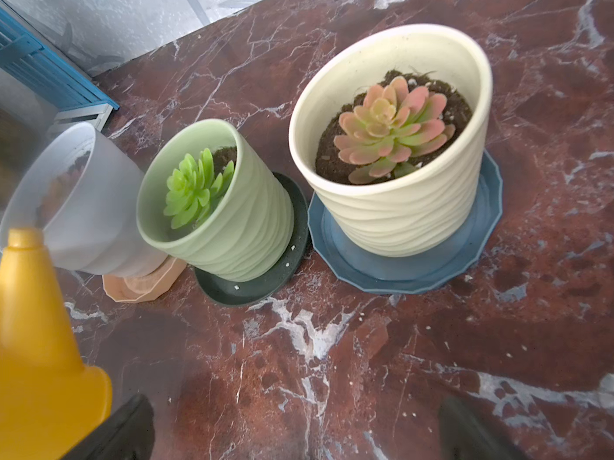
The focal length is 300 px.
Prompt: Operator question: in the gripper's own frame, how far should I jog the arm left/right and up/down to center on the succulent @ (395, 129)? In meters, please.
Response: Move the gripper 0.055 meters right and 0.066 meters up.

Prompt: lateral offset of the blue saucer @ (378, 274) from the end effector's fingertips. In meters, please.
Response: I'd say 0.062 meters right.

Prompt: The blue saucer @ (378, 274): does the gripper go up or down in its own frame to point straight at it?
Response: Go down.

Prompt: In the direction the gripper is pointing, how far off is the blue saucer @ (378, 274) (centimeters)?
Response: About 12.5 centimeters along the axis.

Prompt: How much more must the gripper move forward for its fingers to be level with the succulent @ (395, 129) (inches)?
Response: Close to 4.3 inches.

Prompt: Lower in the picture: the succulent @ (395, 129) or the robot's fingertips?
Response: In the picture, the robot's fingertips appear lower than the succulent @ (395, 129).

